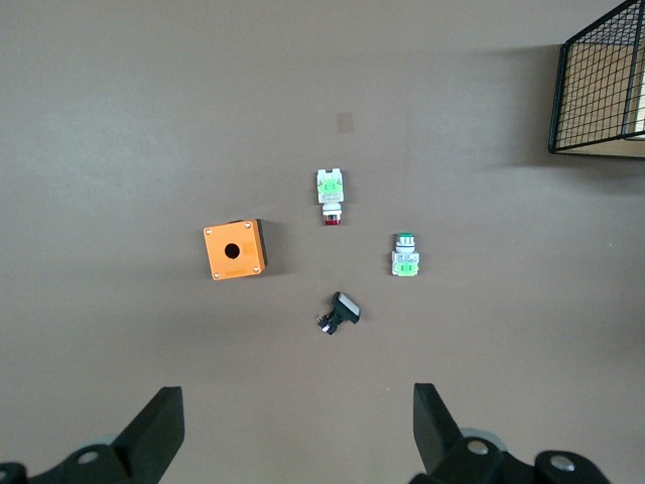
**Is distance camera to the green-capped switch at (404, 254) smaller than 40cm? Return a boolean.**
False

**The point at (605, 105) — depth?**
Approximately 47.6cm.

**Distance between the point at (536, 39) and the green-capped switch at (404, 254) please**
About 36.7cm.

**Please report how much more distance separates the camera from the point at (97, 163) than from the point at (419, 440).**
Close to 46.0cm.

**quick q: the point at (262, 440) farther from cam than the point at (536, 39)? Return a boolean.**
True

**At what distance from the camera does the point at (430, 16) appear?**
I'd estimate 56.4cm.

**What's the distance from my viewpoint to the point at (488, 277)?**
It's roughly 61.3cm from the lens.

